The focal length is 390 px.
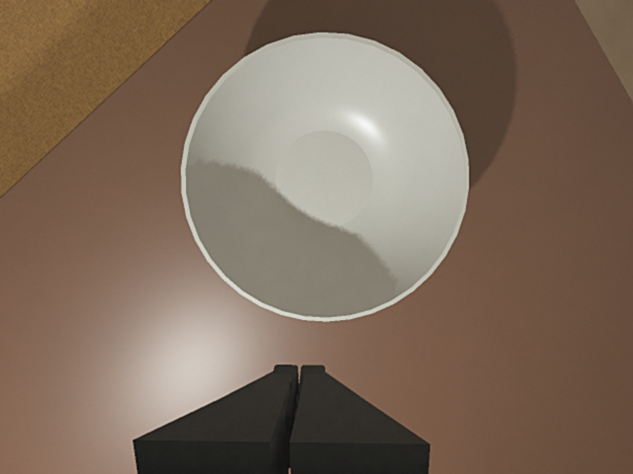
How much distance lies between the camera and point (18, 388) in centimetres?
37.7

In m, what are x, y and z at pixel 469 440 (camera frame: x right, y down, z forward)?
(0.150, 0.201, 0.381)

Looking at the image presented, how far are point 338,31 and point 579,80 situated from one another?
19.0 centimetres

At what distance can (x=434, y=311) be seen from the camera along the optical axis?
0.349 meters

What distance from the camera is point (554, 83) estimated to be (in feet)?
0.988

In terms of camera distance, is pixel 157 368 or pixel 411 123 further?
pixel 157 368

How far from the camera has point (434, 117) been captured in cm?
26.2

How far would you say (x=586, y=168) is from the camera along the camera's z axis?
1.038 feet

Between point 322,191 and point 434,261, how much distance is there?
0.107 metres

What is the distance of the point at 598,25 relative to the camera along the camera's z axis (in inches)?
26.21

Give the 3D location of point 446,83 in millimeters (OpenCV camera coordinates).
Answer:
(102, -120, 303)

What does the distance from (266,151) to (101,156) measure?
0.455ft

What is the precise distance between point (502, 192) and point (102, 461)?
46.5 centimetres

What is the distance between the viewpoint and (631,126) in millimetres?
308

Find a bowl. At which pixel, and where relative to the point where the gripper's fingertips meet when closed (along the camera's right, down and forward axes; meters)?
(324, 177), offset (0.012, -0.100, 0.185)

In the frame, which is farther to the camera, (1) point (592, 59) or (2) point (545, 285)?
(2) point (545, 285)

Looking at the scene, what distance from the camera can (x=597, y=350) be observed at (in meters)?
0.355

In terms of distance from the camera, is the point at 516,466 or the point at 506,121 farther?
the point at 516,466
